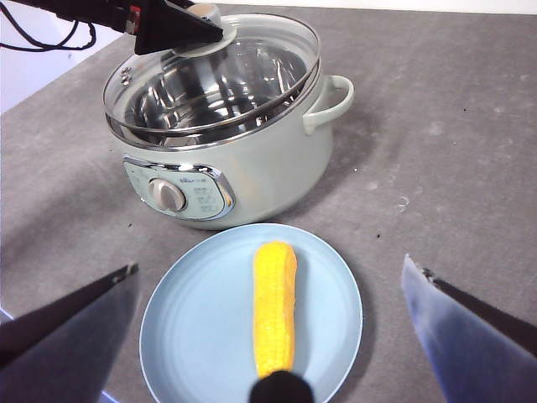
How should I move, left or right, to get my gripper in line with the plate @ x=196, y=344? Answer: Left for the plate.
For the next grasp on the lid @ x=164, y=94, shift left or shift right? Answer: Should be left.
How far ahead of the fingertips is the plate, measured along the gripper's pointing direction in millimetres? Answer: Roughly 158 mm.
If the end effector travels 86 mm straight along where it's pointed, does it stop short of the corn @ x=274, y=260? Answer: Yes.
Tell me if the tool tip is pointed at the corn with no more than 50 mm of miss. Answer: No.
Still short of the lid after the jaws advance 200 mm straight ahead? Answer: Yes.
Gripper-frame vertical error to the plate in millimetres? Answer: Target offset 174 mm down.
